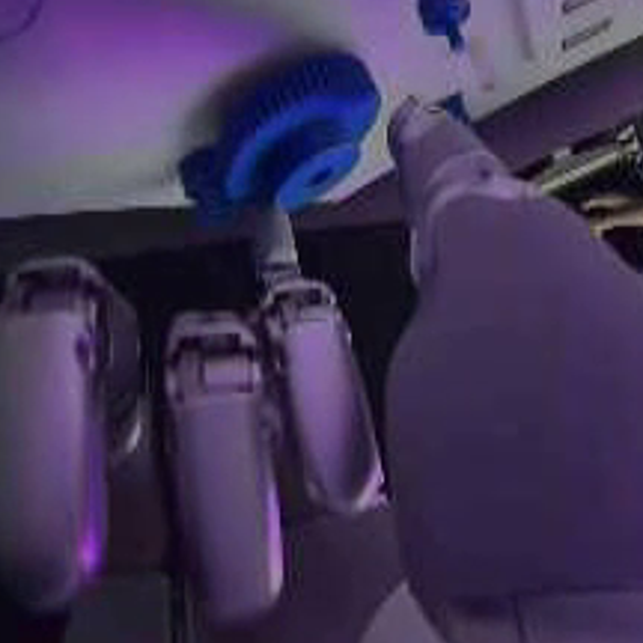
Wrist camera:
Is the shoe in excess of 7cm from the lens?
no shoe in this image
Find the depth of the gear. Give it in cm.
12.2
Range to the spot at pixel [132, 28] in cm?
7.6
